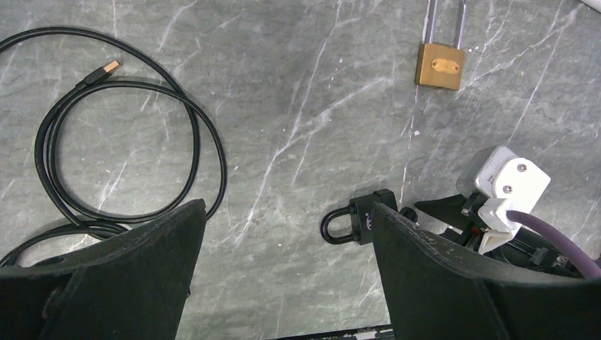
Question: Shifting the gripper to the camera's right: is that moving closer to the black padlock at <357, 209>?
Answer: yes

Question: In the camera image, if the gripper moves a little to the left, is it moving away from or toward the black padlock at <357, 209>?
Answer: away from

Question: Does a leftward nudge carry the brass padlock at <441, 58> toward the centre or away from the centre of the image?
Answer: toward the centre

